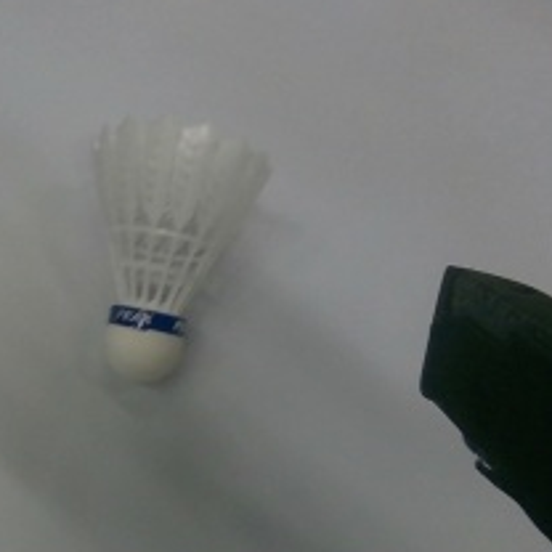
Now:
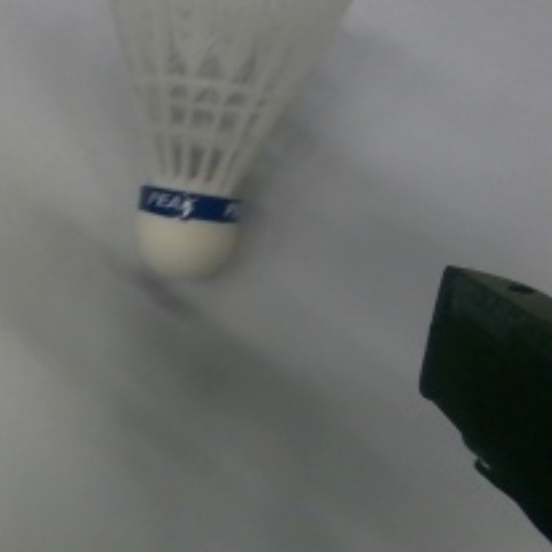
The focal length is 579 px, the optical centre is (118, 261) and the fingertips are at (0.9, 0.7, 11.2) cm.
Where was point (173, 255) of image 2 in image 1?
[133, 357]
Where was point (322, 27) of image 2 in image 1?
[242, 203]
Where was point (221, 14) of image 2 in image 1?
[174, 187]
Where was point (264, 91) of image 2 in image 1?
[203, 241]
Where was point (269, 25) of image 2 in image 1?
[206, 196]
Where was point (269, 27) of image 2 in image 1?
[206, 198]
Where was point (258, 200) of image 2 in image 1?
[199, 326]
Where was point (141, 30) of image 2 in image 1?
[118, 195]
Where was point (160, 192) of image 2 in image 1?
[126, 309]
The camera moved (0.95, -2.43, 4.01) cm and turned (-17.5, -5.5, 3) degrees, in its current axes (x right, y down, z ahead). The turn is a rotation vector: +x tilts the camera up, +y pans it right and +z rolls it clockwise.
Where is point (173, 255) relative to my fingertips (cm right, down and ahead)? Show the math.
Same point in image 1: (133, 357)
Lens distortion: small
With the camera's turn undone = (133, 357) rotated by (17.5, 5.5, -3) degrees = (190, 176)
Shift in y = 176 - 255 = -79 px
Pixels from centre = 176 - 261 = -85 px
Depth = (focal length * move down - pixels from centre * move ahead) / shift = (579 * (-2.43) - (-85) * 4.01) / (-79) = (-1406.97 - (-340.85)) / (-79) = -1066.12 / (-79) = 13.5 cm
Right of the camera = (x - centre x) * depth / focal length = (173 - 118) * 13.5 / 579 = 1.3 cm
Down from the camera = (y - centre y) * depth / focal length = (255 - 261) * 13.5 / 579 = -0.1 cm
Offset = (right, down, depth) - fingertips = (1.3, -0.1, 13.5) - (0.9, 0.7, 11.2) = (0.4, -0.8, 2.3) cm
Between the fingers? no
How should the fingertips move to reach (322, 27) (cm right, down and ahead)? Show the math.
Same point in image 1: (242, 203)
Lens distortion: small
With the camera's turn undone = (242, 203) rotated by (17.5, 5.5, -3) degrees = (307, -1)
Shift in y = -1 - 27 = -28 px
Pixels from centre = -1 - 261 = -262 px
Depth = (focal length * move down - pixels from centre * move ahead) / shift = (579 * (-2.43) - (-262) * 4.01) / (-28) = (-1406.97 - (-1050.62)) / (-28) = -356.35 / (-28) = 12.7 cm
Right of the camera = (x - centre x) * depth / focal length = (322 - 118) * 12.7 / 579 = 4.5 cm
Down from the camera = (y - centre y) * depth / focal length = (27 - 261) * 12.7 / 579 = -5.1 cm
Offset = (right, down, depth) - fingertips = (4.5, -5.1, 12.7) - (0.9, 0.7, 11.2) = (3.6, -5.8, 1.5) cm
Between the fingers? no
